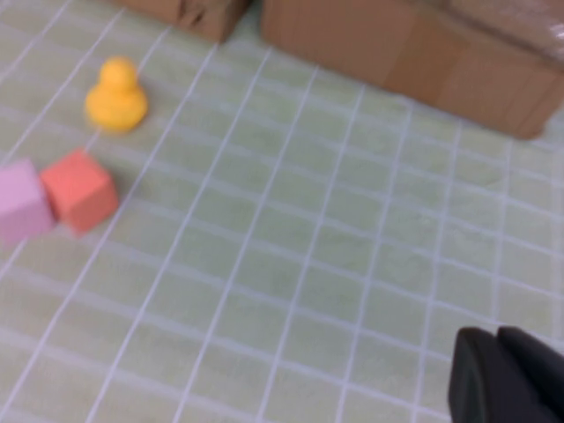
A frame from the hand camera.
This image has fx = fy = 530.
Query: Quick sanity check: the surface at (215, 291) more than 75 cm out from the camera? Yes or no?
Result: No
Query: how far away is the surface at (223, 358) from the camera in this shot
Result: 35.0 cm
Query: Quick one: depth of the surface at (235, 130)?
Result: 45.5 cm
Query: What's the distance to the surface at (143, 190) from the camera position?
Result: 40.8 cm
